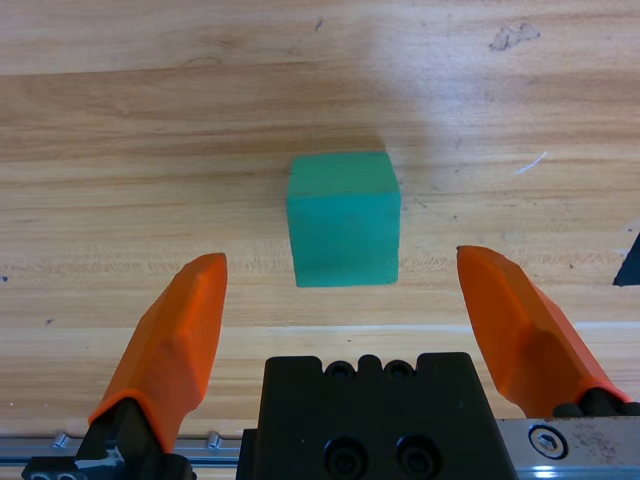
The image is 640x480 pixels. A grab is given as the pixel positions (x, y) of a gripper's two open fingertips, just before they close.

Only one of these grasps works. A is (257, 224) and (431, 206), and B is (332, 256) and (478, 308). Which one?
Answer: A

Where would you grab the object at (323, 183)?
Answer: [[271, 207], [415, 203]]

